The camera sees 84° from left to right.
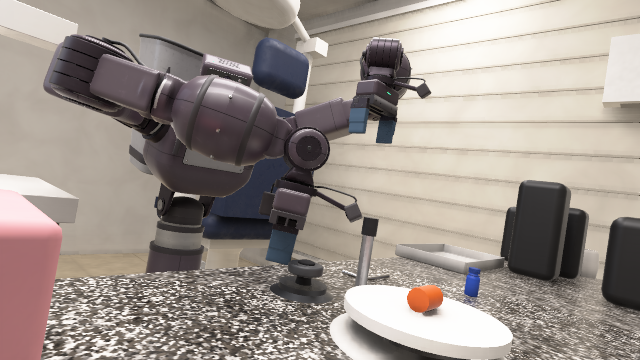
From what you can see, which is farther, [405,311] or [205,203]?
[205,203]

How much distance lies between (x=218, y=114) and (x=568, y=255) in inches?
48.76

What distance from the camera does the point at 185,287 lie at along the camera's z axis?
49.6 cm

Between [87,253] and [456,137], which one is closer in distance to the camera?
[456,137]

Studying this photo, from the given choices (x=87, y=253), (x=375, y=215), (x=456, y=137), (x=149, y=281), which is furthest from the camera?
(x=87, y=253)

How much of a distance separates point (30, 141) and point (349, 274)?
3762mm

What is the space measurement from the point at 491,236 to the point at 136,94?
2667 millimetres

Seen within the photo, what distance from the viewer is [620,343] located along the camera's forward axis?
1.865 ft

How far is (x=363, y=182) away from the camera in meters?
3.455

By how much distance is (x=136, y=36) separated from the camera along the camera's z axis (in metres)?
3.833

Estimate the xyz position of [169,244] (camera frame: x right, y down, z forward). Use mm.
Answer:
(-452, 194, 1075)

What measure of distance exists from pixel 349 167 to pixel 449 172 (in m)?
1.023

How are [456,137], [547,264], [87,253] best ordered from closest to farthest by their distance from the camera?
[547,264] → [456,137] → [87,253]

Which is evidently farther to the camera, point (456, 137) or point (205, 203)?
point (456, 137)

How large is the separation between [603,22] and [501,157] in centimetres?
104.7

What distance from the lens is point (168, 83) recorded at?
0.516m

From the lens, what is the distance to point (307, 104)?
4102 mm

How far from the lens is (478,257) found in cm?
127.1

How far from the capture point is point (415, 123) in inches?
124.52

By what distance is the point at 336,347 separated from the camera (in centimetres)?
38.4

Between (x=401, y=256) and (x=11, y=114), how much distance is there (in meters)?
3.714

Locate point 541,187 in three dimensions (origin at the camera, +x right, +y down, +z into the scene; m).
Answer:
(0.675, 0.023, 1.090)

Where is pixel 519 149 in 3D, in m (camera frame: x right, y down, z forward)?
(1.438, -0.220, 2.580)
